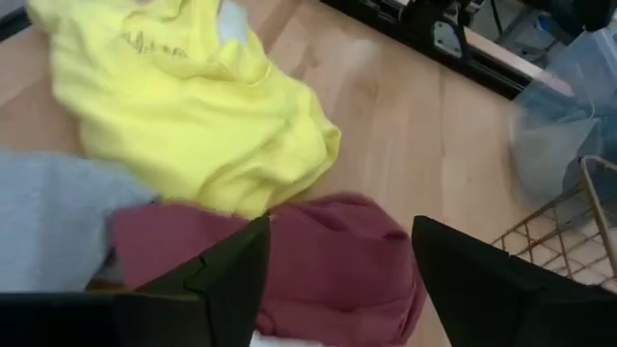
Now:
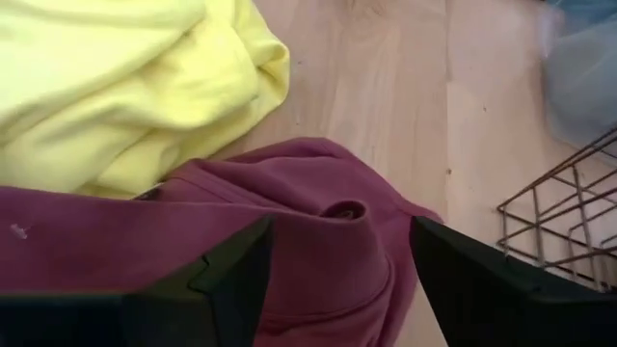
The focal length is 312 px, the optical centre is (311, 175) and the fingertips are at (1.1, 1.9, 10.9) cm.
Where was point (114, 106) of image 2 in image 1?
[255, 167]
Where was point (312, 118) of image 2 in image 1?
[351, 177]
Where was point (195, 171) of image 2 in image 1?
[290, 209]
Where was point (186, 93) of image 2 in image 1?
[288, 159]
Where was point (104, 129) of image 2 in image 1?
[247, 180]
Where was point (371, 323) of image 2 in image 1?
[402, 311]
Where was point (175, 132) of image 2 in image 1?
[279, 184]
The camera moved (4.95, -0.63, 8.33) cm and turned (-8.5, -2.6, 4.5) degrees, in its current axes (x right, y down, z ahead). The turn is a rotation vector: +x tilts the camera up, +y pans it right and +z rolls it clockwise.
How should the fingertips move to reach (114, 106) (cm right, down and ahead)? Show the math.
In image 1: (255, 167)
Lens distortion: small
Corrected for the turn = (255, 167) rotated by (8.5, 2.6, -4.5) degrees = (267, 124)
Shift in x = 267 − 114 = 153 px
Pixels from centre = 267 − 311 = -44 px
Depth = (focal length × move right − pixels from centre × move ahead) ÷ shift = (312 × 4.95 − (-44) × 8.33) ÷ 153 = (1544.4 − (-366.52)) ÷ 153 = 1910.92 ÷ 153 = 12.5 cm
Right of the camera = (x − centre x) × depth ÷ focal length = (114 − 311) × 12.5 ÷ 312 = -7.9 cm
Down from the camera = (y − centre y) × depth ÷ focal length = (106 − 175) × 12.5 ÷ 312 = -2.8 cm
From the fingertips = (right, down, depth) − fingertips = (-7.9, -2.8, 12.5) − (1.1, 1.9, 10.9) = (-9.0, -4.7, 1.6) cm
Would the fingertips close on that exact spot? no
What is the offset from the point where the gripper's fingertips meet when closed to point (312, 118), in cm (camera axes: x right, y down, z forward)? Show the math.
In image 1: (351, 177)
Lens distortion: small
Corrected for the turn = (351, 177) rotated by (8.5, 2.6, -4.5) degrees = (364, 127)
Shift in x = 364 − 312 = 52 px
Pixels from centre = 364 − 311 = 53 px
Depth = (focal length × move right − pixels from centre × move ahead) ÷ shift = (312 × 4.95 − 53 × 8.33) ÷ 52 = (1544.4 − 441.49) ÷ 52 = 1102.91 ÷ 52 = 21.2 cm
Right of the camera = (x − centre x) × depth ÷ focal length = (312 − 311) × 21.2 ÷ 312 = 0.1 cm
Down from the camera = (y − centre y) × depth ÷ focal length = (118 − 175) × 21.2 ÷ 312 = -3.9 cm
From the fingertips = (right, down, depth) − fingertips = (0.1, -3.9, 21.2) − (1.1, 1.9, 10.9) = (-1.0, -5.8, 10.3) cm
Would the fingertips close on that exact spot? no
